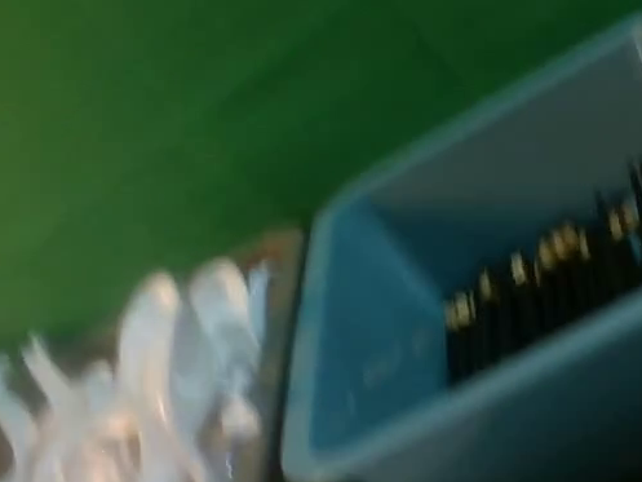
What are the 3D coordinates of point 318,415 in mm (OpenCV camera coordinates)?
(-1, 68, 453)

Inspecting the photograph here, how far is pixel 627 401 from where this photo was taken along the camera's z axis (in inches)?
16.34

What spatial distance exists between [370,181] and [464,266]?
0.072 m

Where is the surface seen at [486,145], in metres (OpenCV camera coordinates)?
(0.092, -0.053, 0.648)

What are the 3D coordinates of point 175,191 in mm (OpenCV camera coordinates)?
(-87, -29, 712)

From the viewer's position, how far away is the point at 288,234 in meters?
0.647

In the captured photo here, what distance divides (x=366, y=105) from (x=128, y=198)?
15.4 cm

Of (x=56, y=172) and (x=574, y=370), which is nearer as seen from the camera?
(x=574, y=370)

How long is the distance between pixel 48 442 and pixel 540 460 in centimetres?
27.5

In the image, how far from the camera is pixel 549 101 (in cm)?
64.0

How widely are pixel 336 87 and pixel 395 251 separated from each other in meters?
0.102

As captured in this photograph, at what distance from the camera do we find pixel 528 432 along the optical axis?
422 mm

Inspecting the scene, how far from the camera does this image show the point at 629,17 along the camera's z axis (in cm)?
64.9

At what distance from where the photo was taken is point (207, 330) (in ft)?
1.878

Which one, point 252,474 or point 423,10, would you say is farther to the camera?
point 423,10

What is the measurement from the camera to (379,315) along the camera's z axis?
0.572 m

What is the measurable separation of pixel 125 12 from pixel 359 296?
223mm

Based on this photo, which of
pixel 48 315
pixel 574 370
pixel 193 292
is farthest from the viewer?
pixel 48 315

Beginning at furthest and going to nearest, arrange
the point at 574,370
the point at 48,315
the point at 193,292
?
the point at 48,315 > the point at 193,292 > the point at 574,370

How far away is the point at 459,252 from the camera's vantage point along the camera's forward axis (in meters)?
0.663

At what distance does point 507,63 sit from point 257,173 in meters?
0.160

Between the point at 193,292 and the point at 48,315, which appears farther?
the point at 48,315

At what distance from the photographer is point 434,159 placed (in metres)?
0.652
